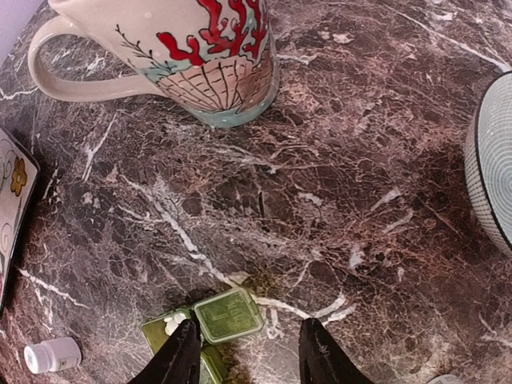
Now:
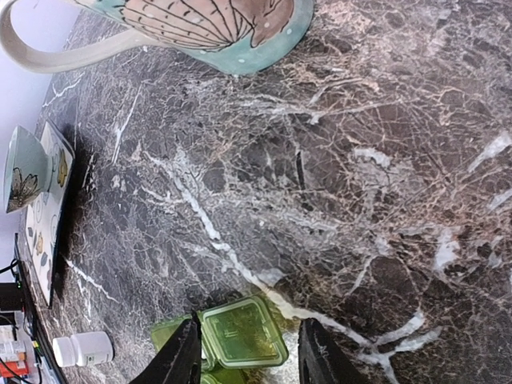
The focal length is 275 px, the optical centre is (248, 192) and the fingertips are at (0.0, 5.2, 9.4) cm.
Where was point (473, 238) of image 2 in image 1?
[373, 250]
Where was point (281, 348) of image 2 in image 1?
[260, 319]
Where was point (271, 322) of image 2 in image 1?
[252, 304]
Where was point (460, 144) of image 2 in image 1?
[367, 194]
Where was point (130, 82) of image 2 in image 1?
[103, 107]
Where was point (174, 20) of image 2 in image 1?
[195, 92]
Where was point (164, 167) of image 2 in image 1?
[143, 191]
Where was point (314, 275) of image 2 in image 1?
[270, 274]
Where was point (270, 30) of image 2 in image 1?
[252, 104]
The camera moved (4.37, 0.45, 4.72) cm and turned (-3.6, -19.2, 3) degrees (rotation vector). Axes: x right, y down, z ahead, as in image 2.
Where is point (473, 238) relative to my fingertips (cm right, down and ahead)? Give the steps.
Match in image 1: (373, 250)
Lens distortion: too large to triangulate
Depth by eye ≈ 7.4 cm
Right of the camera ≈ 8.0 cm
Down from the camera ≈ 1.6 cm
Offset = (right, down, depth) − fingertips = (8.0, 1.6, 7.4) − (0.0, 5.2, 9.4) = (8.0, -3.6, -2.0) cm
Would closing now pinch that exact spot? no
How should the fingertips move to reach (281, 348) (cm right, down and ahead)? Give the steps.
Match in image 1: (260, 319)
Lens distortion: significant, but it mostly cancels in the depth
Without the rotation = (260, 319) rotated by (3.6, 19.2, -3) degrees = (362, 304)
Disparity in x = 362 − 281 = 81 px
Pixels from centre = 362 − 248 = 114 px
Depth = (focal length × move right − pixels from centre × move ahead) ÷ disparity = (275 × 4.37 − 114 × 4.72) ÷ 81 = (1201.75 − 538.08) ÷ 81 = 663.67 ÷ 81 = 8.2 cm
Right of the camera ≈ 1.1 cm
Down from the camera ≈ 5.2 cm
Offset = (right, down, depth) − fingertips = (1.1, 5.2, 8.2) − (0.0, 5.2, 9.4) = (1.1, 0.0, -1.2) cm
Would closing now pinch that exact spot? yes
